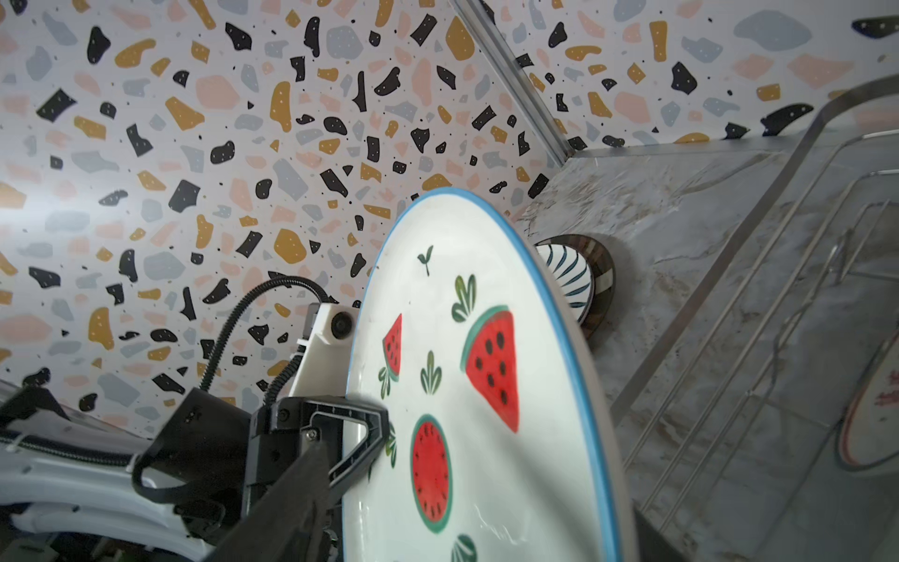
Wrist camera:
what's the side-to-side gap from the fingers to the black-striped plate at (569,277)
Answer in a sentence.
Answer: The side offset from the fingertips to the black-striped plate at (569,277) works out to 16.8 centimetres to the right.
Along the gripper's axis, how far is the black-striped plate at (569,277) ahead of the jaws? Answer in a sentence.
Answer: The approach depth from the fingertips to the black-striped plate at (569,277) is about 32.0 centimetres.
